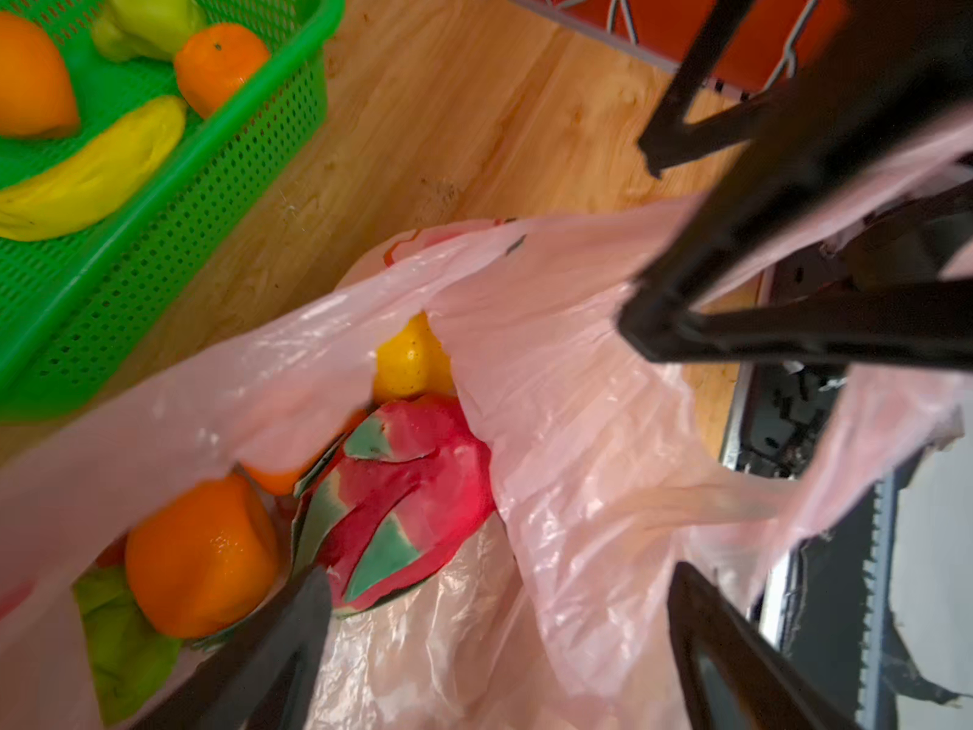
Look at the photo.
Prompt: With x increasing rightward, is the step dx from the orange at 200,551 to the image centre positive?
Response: yes

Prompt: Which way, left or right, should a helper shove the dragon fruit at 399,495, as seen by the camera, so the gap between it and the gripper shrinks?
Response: right

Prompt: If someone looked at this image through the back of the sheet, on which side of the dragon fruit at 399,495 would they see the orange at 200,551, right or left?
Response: right

